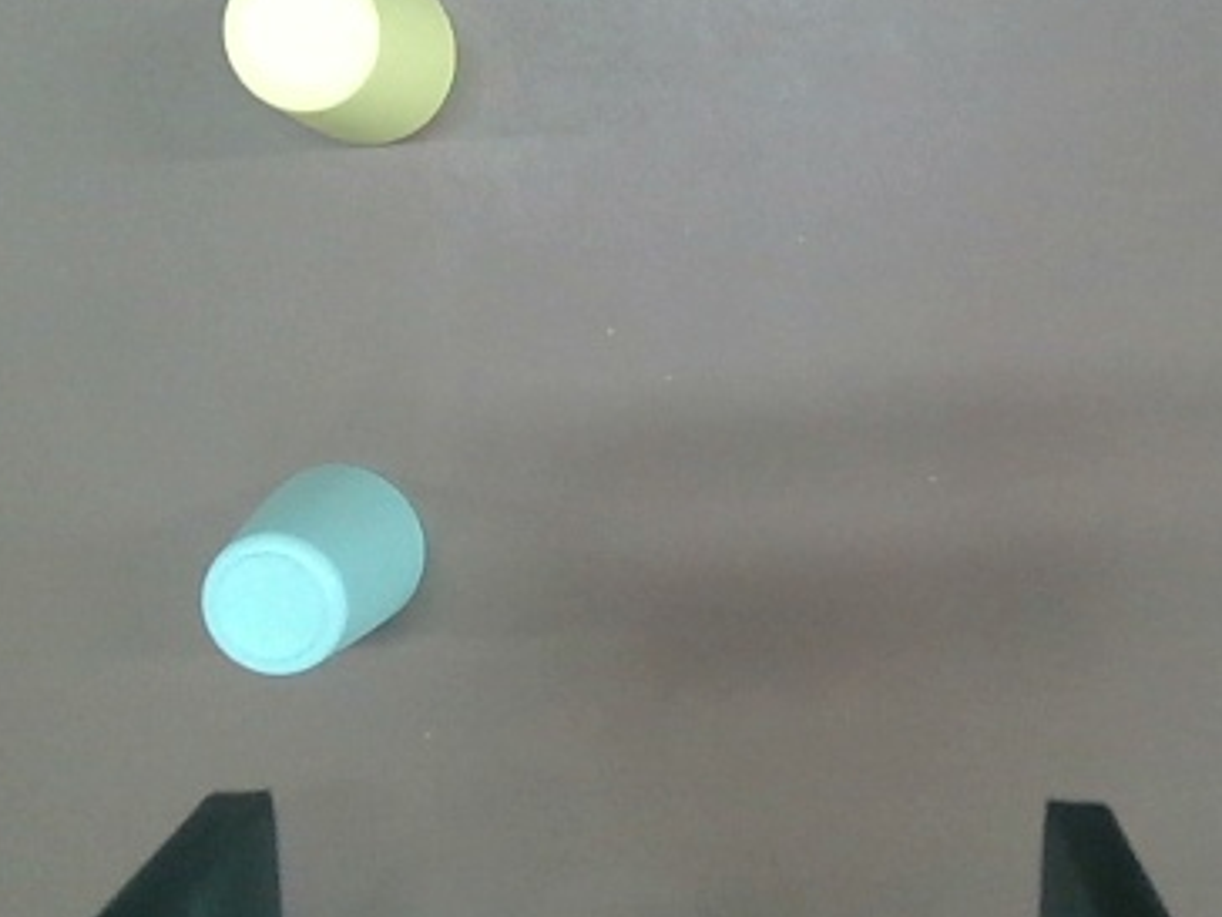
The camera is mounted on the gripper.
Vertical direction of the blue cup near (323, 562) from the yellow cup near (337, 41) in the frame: down
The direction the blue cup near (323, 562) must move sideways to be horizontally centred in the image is right.
